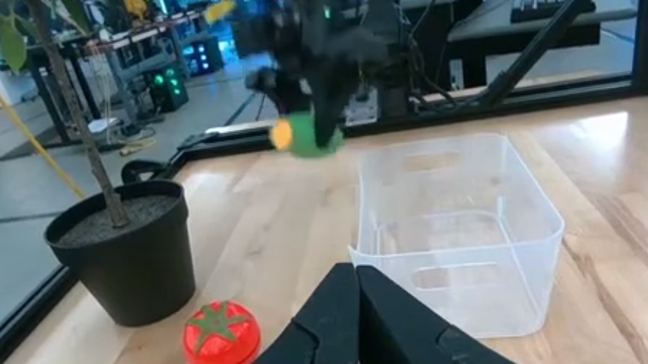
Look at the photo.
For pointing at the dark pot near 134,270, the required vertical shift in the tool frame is down.
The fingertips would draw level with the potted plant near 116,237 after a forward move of 23.0 centimetres.
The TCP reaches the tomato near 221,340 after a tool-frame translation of 7.6 centimetres left, 13.9 centimetres down and 17.4 centimetres forward.
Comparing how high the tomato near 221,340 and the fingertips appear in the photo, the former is lower.
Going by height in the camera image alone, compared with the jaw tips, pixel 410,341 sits lower.
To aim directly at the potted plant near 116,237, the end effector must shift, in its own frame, down.
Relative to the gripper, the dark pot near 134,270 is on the left.
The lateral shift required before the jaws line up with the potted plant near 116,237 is 16.5 centimetres left.
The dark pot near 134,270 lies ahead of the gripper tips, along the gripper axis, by 24.2 centimetres.
